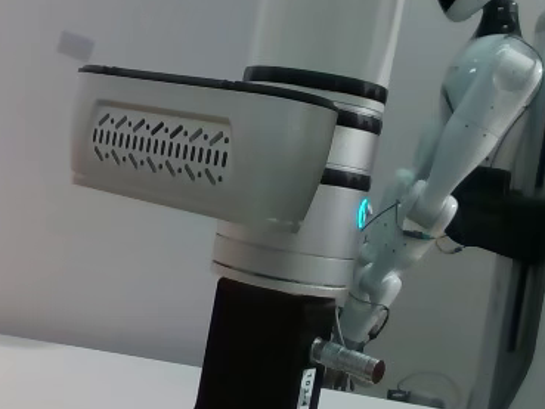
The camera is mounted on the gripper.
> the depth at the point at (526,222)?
Its depth is about 203.2 centimetres.
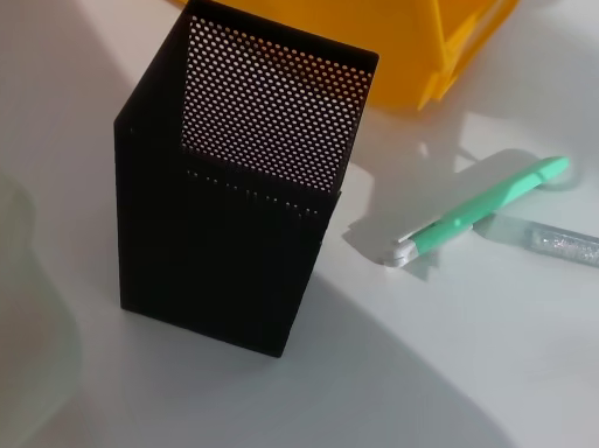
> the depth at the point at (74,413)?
Its depth is about 26.9 centimetres.
